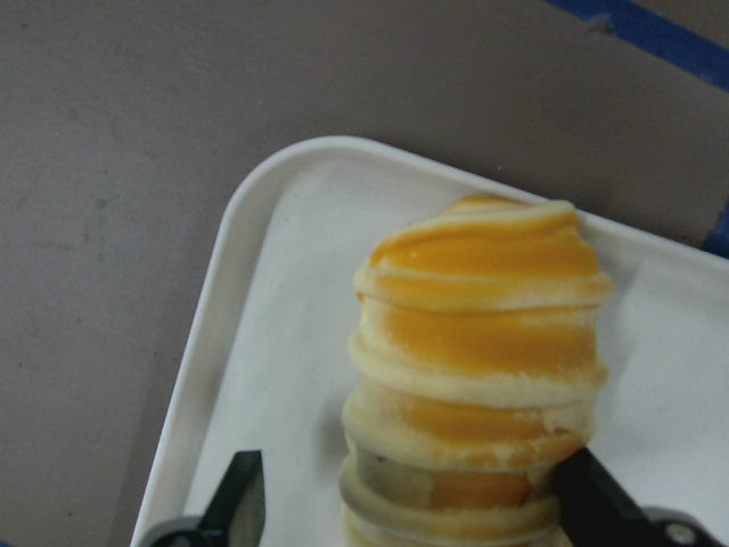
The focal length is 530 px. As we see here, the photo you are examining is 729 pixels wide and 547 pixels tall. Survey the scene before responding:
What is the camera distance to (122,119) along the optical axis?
156 millimetres

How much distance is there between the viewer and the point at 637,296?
0.497 feet

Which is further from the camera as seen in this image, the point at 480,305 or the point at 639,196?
the point at 639,196

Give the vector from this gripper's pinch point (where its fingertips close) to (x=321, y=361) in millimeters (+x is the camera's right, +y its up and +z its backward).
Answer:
(-25, 31, 0)

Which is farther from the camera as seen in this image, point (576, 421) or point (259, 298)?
point (259, 298)

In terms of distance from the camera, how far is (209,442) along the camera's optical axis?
16.5 cm

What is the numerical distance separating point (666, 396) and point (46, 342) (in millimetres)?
191

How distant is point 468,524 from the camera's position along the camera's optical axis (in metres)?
0.12

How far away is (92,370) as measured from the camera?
0.549 ft

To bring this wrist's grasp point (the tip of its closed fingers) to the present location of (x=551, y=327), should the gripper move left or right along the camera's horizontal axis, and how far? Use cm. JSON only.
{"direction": "right", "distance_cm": 3.1}

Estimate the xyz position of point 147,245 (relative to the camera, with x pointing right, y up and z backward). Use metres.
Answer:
(-0.067, 0.008, -0.161)

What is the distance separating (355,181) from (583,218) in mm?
63

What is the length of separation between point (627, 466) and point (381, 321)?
0.308 feet

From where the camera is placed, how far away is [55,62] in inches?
6.09

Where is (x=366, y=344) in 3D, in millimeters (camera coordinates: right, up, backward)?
(0, -18, -132)

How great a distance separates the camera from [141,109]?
155 mm

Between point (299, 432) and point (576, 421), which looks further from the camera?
point (299, 432)

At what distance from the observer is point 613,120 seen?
14.9cm

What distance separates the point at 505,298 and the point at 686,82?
3.41 inches

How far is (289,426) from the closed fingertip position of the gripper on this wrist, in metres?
0.04

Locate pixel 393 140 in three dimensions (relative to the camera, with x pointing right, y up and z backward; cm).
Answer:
(0.8, 3.8, -15.3)

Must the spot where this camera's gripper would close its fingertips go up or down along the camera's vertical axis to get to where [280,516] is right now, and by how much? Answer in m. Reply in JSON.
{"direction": "down", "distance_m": 0.020}

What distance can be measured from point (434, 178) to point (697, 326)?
0.09 meters

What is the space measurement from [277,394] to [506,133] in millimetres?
103

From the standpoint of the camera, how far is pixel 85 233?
161mm
